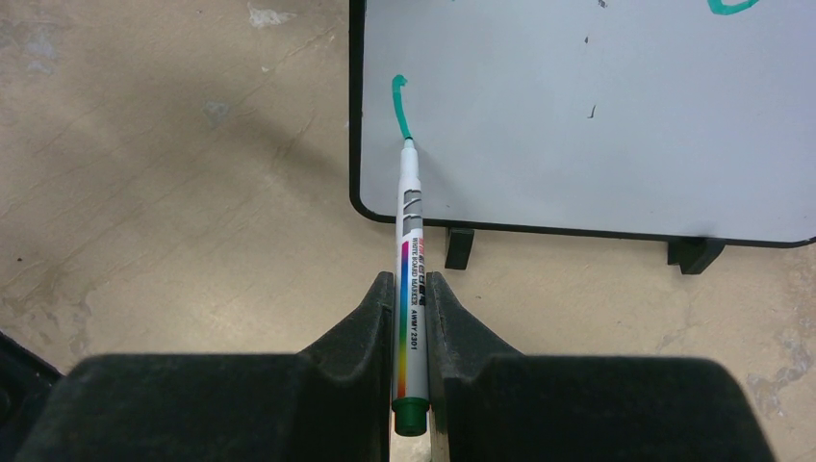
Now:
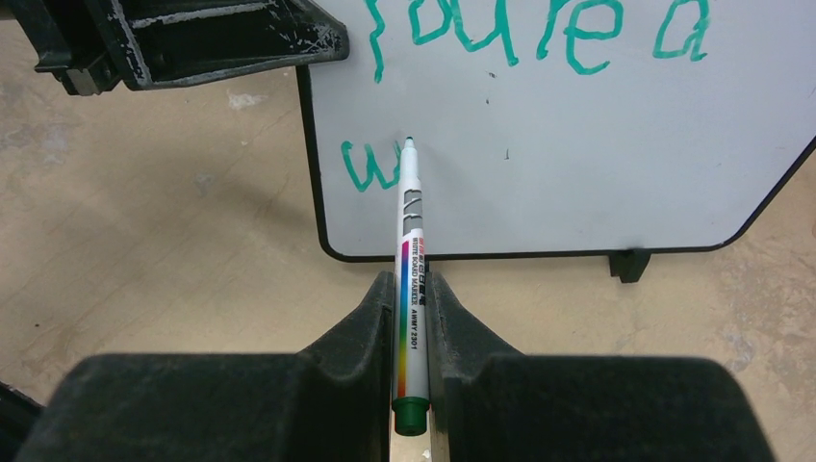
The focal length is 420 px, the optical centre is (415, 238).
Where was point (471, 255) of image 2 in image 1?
[520, 227]
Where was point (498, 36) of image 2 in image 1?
out of view
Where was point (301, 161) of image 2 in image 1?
[330, 97]
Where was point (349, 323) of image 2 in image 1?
on the gripper
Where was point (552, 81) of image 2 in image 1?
[676, 19]
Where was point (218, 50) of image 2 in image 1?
moved
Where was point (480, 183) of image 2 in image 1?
[551, 144]
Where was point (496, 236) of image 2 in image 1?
[553, 208]
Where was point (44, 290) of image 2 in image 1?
[28, 220]
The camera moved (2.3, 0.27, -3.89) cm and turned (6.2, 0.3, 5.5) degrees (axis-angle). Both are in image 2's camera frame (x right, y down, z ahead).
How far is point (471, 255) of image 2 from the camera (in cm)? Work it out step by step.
In image 1: (520, 227)
Lens distortion: small
Without the rotation = (520, 227) rotated by (-6.2, -0.3, -5.5) degrees = (518, 263)
Parallax in x = 518 - 471 = 47 px
Pixels from centre = 518 - 415 = 103 px
Depth = (focal length * move right - pixels from centre * move ahead) / parallax = (420 * 2.3 - 103 * (-3.89)) / 47 = (966 - (-400.67)) / 47 = 1366.67 / 47 = 29.1 cm
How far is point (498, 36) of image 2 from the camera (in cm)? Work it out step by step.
In image 1: out of view, so can't triangulate
Depth by eye ≈ 18.7 cm
